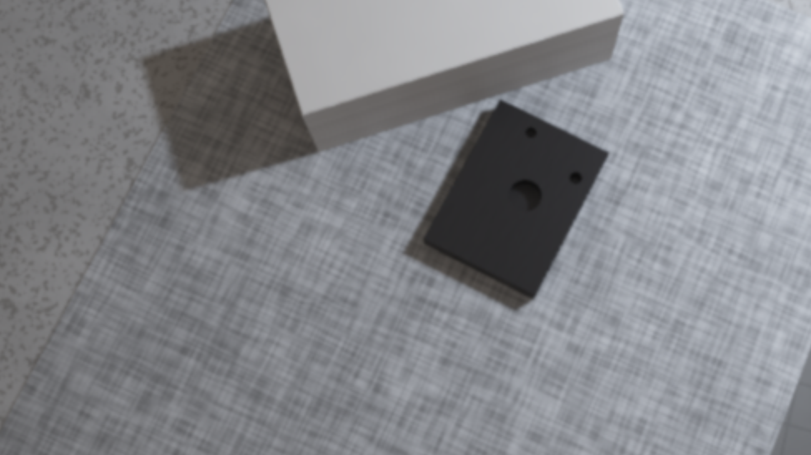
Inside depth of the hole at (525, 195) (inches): 0.4
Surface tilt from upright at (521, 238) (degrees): 90
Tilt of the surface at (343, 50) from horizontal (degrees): 0
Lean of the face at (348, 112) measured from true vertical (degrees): 0
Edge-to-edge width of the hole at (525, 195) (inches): 0.8
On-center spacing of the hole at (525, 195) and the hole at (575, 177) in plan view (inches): 1.3
